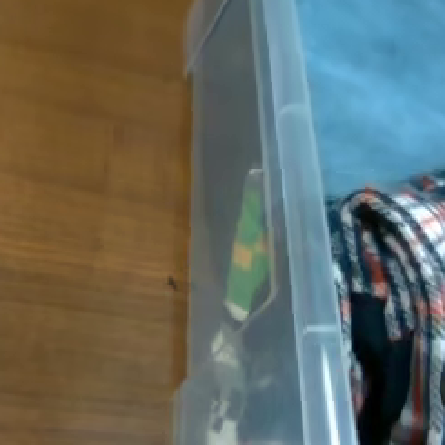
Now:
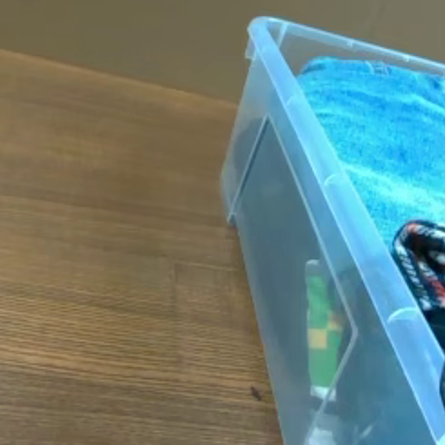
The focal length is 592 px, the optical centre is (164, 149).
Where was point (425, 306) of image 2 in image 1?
[357, 289]
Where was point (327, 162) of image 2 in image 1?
[291, 81]
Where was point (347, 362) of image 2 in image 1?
[262, 313]
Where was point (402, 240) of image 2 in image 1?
[351, 208]
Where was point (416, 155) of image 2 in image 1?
[408, 50]
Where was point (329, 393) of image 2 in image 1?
[243, 321]
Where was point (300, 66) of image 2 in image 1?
out of view
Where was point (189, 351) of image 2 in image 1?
[111, 234]
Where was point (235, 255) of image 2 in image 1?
[183, 119]
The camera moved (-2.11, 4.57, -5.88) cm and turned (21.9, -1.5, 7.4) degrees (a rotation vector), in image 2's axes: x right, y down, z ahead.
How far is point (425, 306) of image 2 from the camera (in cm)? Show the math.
In image 1: (357, 289)
Lens distortion: small
Corrected for the turn = (357, 289) rotated by (-21.9, 1.5, -7.4) degrees = (447, 534)
Shift in y = 534 − 306 = 228 px
Pixels from centre = 534 − 149 = 385 px
Depth = (focal length × move down − pixels from centre × move ahead) ÷ shift = (592 × 4.57 − 385 × (-5.88)) ÷ 228 = (2705.44 − (-2263.8)) ÷ 228 = 4969.24 ÷ 228 = 21.8 cm
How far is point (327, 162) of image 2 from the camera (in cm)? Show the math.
In image 1: (291, 81)
Lens distortion: small
Corrected for the turn = (291, 81) rotated by (-21.9, 1.5, -7.4) degrees = (316, 293)
Shift in y = 293 − 162 = 131 px
Pixels from centre = 293 − 149 = 144 px
Depth = (focal length × move down − pixels from centre × move ahead) ÷ shift = (592 × 4.57 − 144 × (-5.88)) ÷ 131 = (2705.44 − (-846.72)) ÷ 131 = 3552.16 ÷ 131 = 27.1 cm
